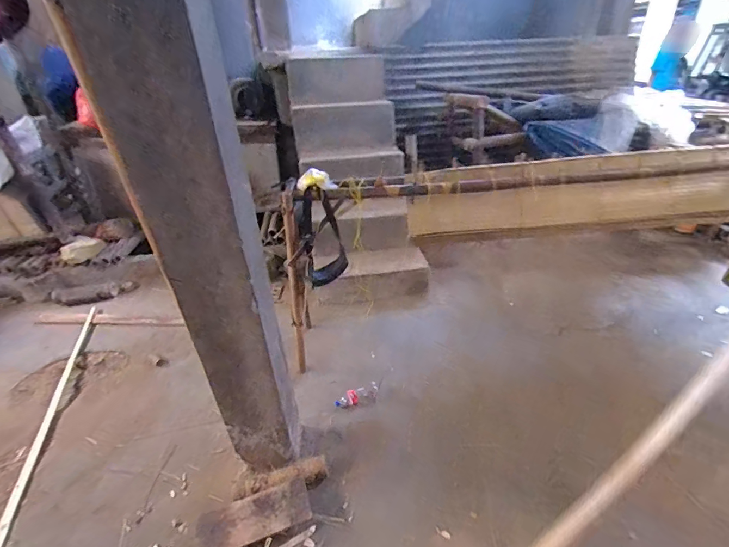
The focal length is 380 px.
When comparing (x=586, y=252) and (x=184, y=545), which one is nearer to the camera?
(x=184, y=545)

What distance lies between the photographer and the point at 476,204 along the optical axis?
1731 millimetres

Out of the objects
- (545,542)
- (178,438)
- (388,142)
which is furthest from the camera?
(388,142)

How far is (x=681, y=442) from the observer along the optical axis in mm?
1320

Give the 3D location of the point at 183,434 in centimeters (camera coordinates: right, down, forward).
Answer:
(-75.1, 67.3, 160.4)

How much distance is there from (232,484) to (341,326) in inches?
38.43

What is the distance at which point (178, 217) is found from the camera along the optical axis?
96.1cm

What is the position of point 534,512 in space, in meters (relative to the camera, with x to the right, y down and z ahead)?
(0.545, 0.766, 1.177)

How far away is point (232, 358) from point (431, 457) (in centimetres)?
83.6

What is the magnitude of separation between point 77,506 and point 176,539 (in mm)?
429

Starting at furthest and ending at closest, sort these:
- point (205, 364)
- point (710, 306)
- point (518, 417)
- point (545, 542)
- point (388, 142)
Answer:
point (388, 142), point (710, 306), point (518, 417), point (205, 364), point (545, 542)

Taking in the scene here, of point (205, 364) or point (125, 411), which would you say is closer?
point (205, 364)

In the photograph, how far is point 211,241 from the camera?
101.2 centimetres

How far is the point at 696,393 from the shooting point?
35.7 centimetres

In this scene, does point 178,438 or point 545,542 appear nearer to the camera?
point 545,542

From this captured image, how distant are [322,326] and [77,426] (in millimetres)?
1134

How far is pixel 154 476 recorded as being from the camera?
1453 mm

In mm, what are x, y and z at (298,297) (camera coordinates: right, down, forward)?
(-309, 119, 1825)

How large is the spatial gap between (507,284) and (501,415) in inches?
48.75

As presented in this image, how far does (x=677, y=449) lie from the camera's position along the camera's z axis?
131.6 cm

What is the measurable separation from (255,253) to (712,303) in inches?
99.02

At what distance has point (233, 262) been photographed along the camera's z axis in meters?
1.044

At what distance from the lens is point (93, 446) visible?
1.529 meters
